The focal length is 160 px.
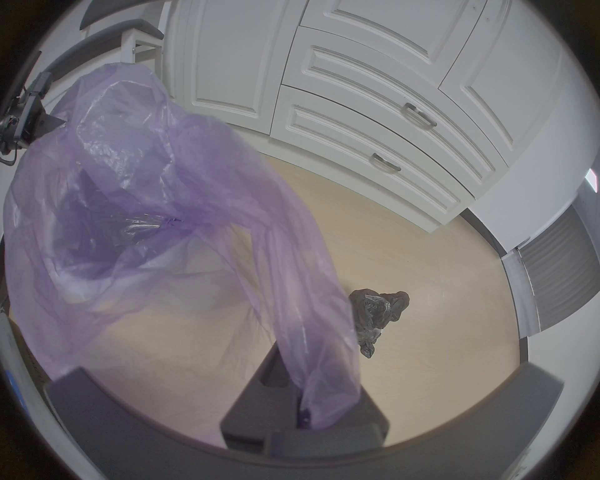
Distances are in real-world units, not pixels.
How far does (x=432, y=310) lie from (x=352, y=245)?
0.354m

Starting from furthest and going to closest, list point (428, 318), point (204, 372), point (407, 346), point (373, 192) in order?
point (373, 192), point (428, 318), point (407, 346), point (204, 372)

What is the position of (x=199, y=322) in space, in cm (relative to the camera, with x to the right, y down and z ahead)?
(-16.4, 13.4, 22.2)

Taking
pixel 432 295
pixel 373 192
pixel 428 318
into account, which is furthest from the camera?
pixel 373 192

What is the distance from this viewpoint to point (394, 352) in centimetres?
31.5

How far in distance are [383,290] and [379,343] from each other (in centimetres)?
14.1

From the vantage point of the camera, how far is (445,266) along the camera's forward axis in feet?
1.814

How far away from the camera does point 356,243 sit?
46.2 centimetres

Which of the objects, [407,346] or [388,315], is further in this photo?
[407,346]

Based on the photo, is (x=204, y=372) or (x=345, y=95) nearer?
(x=204, y=372)

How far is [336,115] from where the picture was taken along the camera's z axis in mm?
396

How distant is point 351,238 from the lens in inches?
18.43

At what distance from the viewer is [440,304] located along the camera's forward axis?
43.7cm

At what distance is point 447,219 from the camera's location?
0.528 m

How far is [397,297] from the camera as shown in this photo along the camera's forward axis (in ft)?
0.684

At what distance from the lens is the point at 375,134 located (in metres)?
0.406

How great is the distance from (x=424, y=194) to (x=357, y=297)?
52.4 cm

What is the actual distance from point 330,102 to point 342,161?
19.3 centimetres

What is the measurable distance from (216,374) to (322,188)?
0.583 metres

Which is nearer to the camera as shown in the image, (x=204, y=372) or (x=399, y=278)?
(x=204, y=372)

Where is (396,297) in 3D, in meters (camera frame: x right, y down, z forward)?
(0.141, 0.083, 0.209)

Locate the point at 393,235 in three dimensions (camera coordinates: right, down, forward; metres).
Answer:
(0.340, -0.019, 0.538)

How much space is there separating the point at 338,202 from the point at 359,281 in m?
0.273
